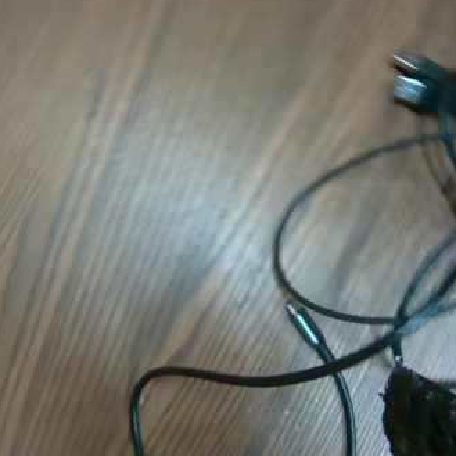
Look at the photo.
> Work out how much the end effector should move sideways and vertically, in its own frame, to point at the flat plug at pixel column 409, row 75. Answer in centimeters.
Move 15.3 centimeters right and 3.4 centimeters up.
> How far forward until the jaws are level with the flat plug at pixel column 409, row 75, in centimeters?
About 23.3 centimeters, forward only.
